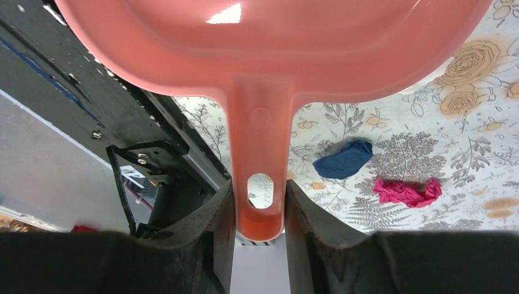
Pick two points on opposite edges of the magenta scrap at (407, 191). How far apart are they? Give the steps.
Real size ~ 3.2 cm
Opposite edges: (407, 182), (407, 206)
Size in pixels = 206 - 182 = 24 px
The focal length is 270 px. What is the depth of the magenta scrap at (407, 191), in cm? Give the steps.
Depth = focal length * real size / size in pixels = 270 * 3.2 / 24 = 36.0 cm
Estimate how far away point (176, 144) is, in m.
0.30
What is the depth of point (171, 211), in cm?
32.5
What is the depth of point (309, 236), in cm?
6.8
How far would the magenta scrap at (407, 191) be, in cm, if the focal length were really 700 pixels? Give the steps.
Depth = focal length * real size / size in pixels = 700 * 3.2 / 24 = 93.3 cm
